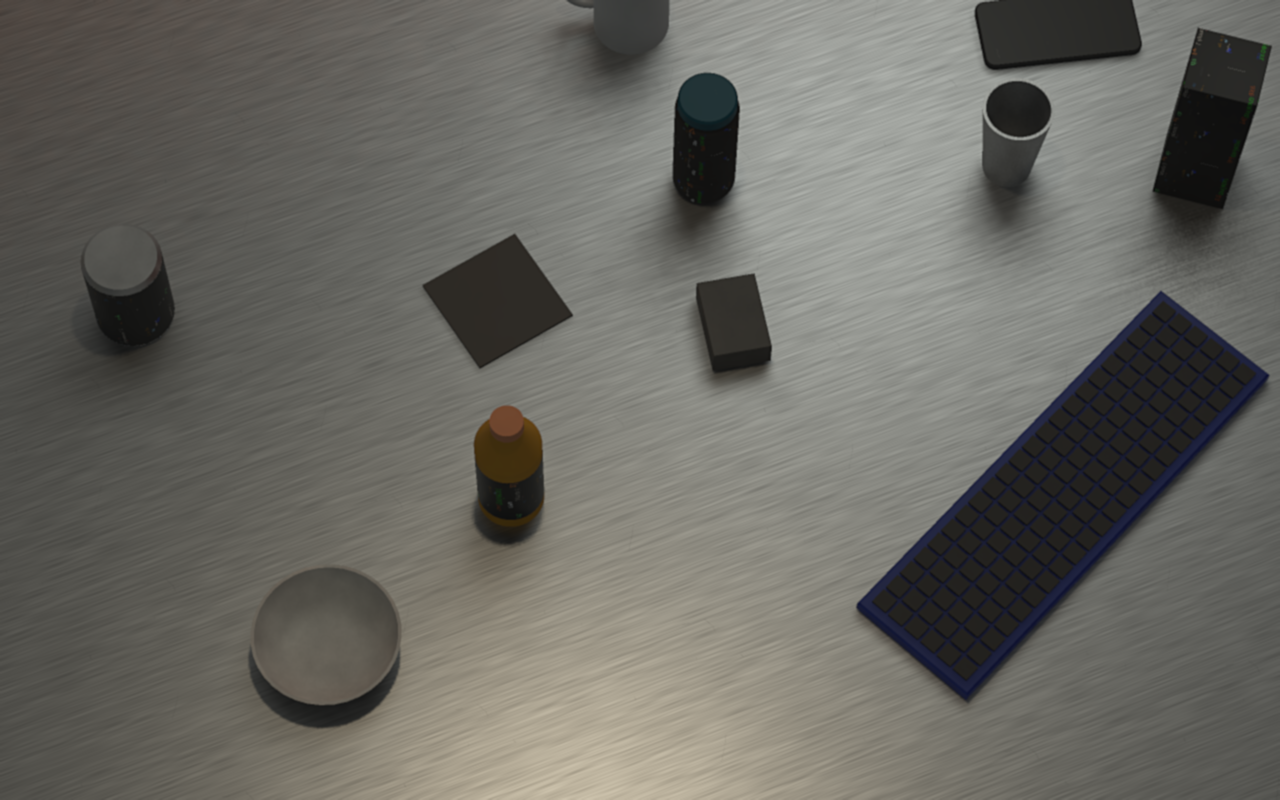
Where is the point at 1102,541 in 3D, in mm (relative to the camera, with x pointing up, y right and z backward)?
(-128, 419, -3093)

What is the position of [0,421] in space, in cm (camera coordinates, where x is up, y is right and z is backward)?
(-2.0, -59.0, -315.1)

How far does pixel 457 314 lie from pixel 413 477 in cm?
17.0

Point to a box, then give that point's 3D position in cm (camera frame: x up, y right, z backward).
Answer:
[1211,117], at (25.8, 52.3, -312.4)

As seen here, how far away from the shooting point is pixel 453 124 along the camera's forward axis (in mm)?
3293

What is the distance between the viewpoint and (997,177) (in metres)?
3.254

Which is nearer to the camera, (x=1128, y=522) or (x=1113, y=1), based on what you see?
(x=1128, y=522)

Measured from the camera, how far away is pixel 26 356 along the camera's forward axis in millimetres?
3181

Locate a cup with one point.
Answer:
(1014, 129)

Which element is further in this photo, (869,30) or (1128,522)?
(869,30)

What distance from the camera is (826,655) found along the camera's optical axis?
10.031 ft

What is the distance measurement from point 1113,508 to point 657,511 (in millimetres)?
415

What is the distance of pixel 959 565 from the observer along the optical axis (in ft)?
10.099

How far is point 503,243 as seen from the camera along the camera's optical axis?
3233mm

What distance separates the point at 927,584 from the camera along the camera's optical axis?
10.071 ft

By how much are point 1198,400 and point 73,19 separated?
114.9cm

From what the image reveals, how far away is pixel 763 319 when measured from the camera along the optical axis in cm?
316.9

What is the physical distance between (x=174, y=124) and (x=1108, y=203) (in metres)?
0.900
